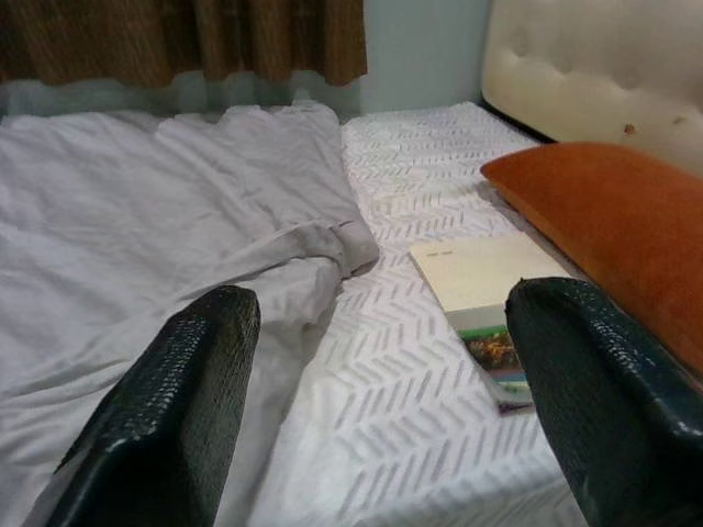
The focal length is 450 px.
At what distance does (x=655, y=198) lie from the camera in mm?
525

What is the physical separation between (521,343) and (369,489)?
314 millimetres

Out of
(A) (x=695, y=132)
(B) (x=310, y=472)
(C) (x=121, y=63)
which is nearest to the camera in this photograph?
(B) (x=310, y=472)

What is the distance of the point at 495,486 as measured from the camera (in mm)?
376

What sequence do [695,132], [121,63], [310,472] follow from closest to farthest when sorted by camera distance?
[310,472] < [695,132] < [121,63]

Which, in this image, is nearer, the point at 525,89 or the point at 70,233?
the point at 70,233

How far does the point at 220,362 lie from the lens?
0.07 m

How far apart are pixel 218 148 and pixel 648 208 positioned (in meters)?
0.71

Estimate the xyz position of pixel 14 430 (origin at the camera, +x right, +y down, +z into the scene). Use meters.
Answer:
(-0.247, 0.122, 0.319)

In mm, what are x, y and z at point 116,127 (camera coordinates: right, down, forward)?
(-505, -289, 935)

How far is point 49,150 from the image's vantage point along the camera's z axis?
855 mm

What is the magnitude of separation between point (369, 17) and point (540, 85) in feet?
1.40

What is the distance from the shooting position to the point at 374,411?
1.345ft

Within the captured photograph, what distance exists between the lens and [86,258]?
58.4cm

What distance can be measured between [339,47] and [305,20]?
98 mm

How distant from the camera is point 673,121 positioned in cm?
65.8

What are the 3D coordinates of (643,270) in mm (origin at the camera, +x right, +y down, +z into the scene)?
(306, 8, 465)

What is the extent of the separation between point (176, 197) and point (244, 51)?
1.455 ft

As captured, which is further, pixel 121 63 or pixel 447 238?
pixel 121 63

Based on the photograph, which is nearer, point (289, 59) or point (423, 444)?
point (423, 444)

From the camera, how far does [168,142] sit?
2.921 ft

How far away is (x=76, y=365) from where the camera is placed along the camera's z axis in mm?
377

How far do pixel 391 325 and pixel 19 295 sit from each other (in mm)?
442
